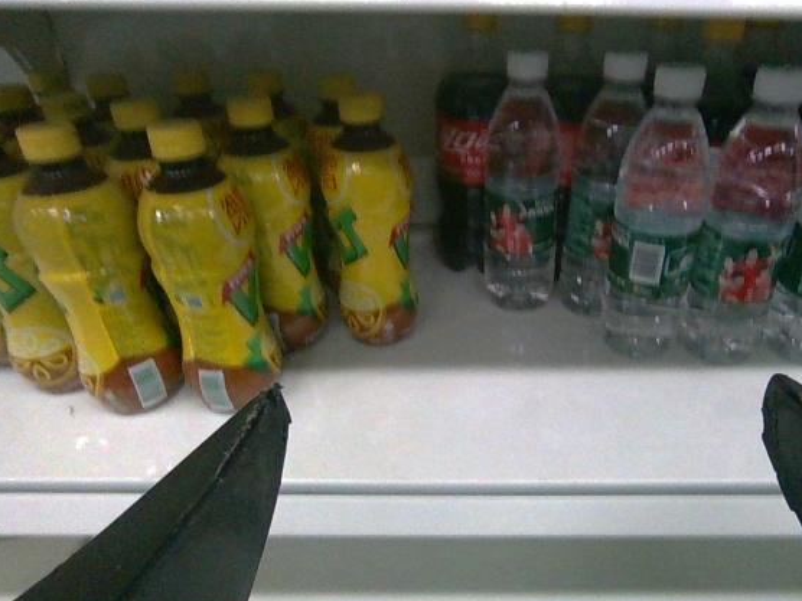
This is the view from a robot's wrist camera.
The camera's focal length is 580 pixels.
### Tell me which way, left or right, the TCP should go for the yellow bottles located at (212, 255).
Left.

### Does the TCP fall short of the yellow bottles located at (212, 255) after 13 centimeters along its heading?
Yes.

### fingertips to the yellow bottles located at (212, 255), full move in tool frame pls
16.1 centimeters left; 9.4 centimeters down; 23.4 centimeters forward.

